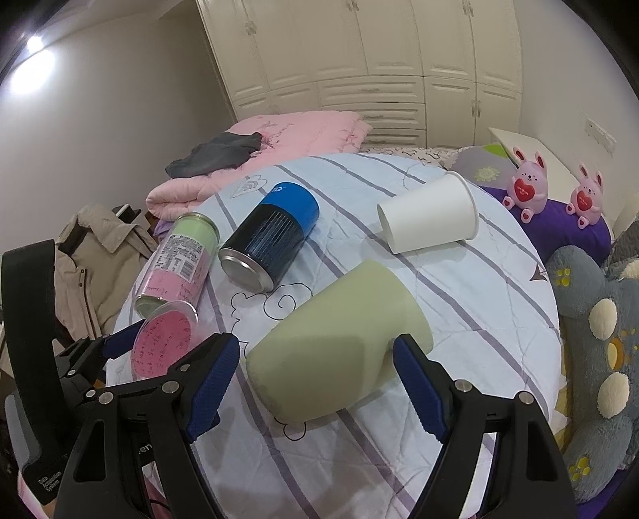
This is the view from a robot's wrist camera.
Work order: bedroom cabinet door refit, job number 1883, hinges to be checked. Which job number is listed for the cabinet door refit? The job number listed is 1883.
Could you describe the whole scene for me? A two-jawed gripper reaches over a surface covered with a striped white cloth, where cups and cans are lying or standing. Behind it are pink bedding and tall cream cabinets, with a jacket on the left and plush toys on the right.
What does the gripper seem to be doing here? Reaching for a cup
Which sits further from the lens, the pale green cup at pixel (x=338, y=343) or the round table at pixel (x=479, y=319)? the round table
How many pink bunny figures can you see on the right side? There are two pink bunny figures.
